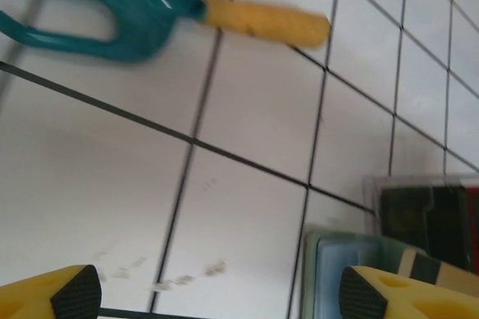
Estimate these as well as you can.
On the wrist cam picture, the yellow handle near (266, 20) is away from where the fingers aim, vertically, by 62 millimetres up.
Using the gripper's own axes, the move from the fingertips to the teal hand fork near (144, 21) is 41 millimetres left, 63 millimetres up and 124 millimetres forward.
The side-to-side move that centers the gripper on the yellow handle near (266, 20) is 31 millimetres right.
The gripper's remaining advance to be level with the yellow handle near (266, 20) is 160 millimetres.
